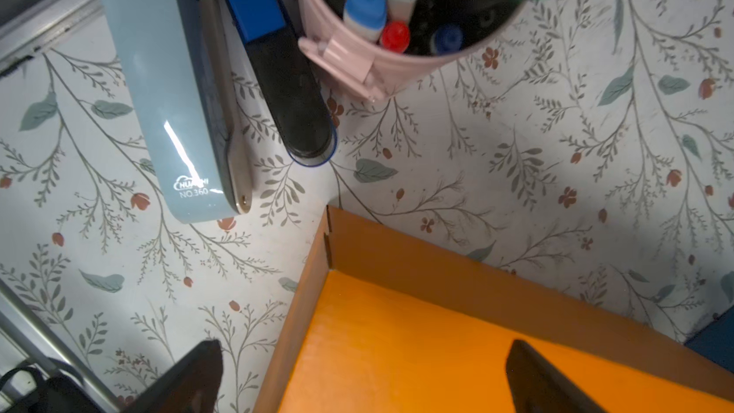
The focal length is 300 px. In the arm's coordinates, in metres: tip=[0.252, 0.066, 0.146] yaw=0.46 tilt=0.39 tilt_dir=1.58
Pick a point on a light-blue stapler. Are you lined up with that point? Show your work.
Light-blue stapler: pixel (167, 84)
Where the gripper would land: (354, 333)
Offset right in the picture ≈ -0.080 m
Offset up in the picture ≈ 0.091 m
Picture right, in the arm's axes = (cos(yaw), sin(yaw)) = (cos(0.46), sin(0.46)) = (0.896, 0.444)
Picture up, in the arm's axes = (-sin(yaw), cos(yaw)) = (-0.444, 0.896)
Move = offset right × picture right + offset up × picture up = -0.080 × (0.896, 0.444) + 0.091 × (-0.444, 0.896) = (-0.112, 0.046) m
Target = tip + move = (0.252, 0.066) + (-0.112, 0.046) = (0.140, 0.112) m
Length of the move = √((-0.112)² + 0.046²) = 0.121 m
Lined up (within 0.02 m)? 0.121 ≥ 0.02, so no
